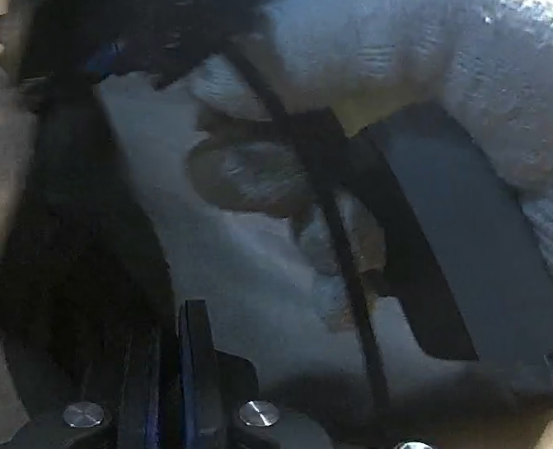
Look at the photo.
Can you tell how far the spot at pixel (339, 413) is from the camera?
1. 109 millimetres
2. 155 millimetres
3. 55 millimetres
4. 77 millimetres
2. 155 millimetres
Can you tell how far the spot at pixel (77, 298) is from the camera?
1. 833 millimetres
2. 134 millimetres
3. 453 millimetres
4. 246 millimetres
2. 134 millimetres
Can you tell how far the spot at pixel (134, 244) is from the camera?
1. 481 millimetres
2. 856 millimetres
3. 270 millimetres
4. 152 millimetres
4. 152 millimetres
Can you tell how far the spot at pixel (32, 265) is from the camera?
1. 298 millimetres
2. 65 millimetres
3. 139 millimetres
3. 139 millimetres
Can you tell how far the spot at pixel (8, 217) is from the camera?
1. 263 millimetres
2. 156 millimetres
2. 156 millimetres
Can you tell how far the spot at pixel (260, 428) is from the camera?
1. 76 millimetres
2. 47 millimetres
1. 76 millimetres
